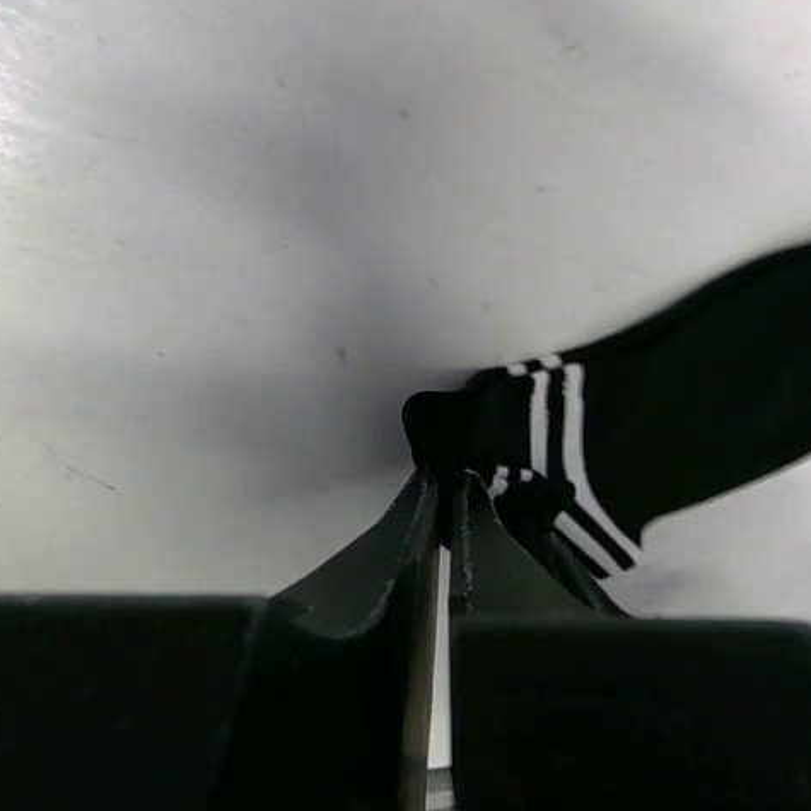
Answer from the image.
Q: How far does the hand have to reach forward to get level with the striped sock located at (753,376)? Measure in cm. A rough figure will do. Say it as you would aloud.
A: Five centimetres.
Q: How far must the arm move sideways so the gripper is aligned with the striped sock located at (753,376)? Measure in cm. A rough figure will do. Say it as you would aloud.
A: Right by nine centimetres.
